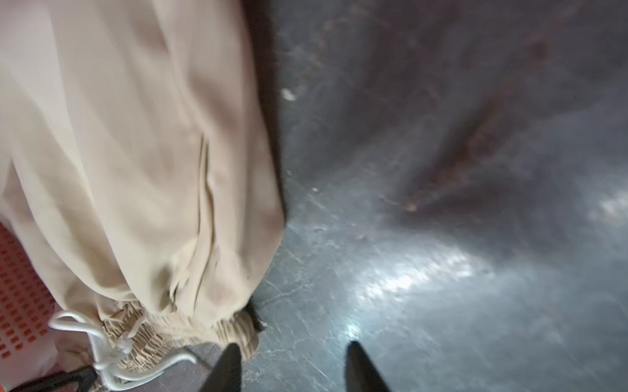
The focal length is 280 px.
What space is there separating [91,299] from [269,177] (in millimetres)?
239

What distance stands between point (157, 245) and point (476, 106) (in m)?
0.154

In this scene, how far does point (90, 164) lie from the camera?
0.415 feet

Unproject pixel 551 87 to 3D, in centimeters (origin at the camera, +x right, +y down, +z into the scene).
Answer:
(6.3, -2.7, 8.3)

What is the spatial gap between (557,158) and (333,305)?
107mm

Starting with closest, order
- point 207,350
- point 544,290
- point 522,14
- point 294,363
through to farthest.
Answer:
1. point 522,14
2. point 544,290
3. point 294,363
4. point 207,350

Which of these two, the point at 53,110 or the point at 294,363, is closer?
the point at 53,110

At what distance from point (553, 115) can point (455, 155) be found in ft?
0.083

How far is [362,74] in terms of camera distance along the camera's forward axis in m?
0.103

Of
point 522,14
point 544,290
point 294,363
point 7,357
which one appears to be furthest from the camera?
point 7,357

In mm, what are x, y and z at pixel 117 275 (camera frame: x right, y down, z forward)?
(-148, 56, 201)

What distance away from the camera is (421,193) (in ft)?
0.357

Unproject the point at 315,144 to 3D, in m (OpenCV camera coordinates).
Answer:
(0.000, -0.020, 0.121)

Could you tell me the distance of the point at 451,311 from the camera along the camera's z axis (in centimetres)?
12.1

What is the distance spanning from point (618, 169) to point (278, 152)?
109mm

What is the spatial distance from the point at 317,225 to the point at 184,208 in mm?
66

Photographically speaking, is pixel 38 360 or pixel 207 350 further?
pixel 38 360

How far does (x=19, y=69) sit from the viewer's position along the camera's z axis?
13.7 centimetres

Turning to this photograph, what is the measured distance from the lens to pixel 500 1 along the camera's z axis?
81 mm

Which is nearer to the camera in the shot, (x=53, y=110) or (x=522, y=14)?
(x=522, y=14)

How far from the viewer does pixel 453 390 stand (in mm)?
135

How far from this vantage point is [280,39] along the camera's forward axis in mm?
112

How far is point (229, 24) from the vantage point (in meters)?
0.105
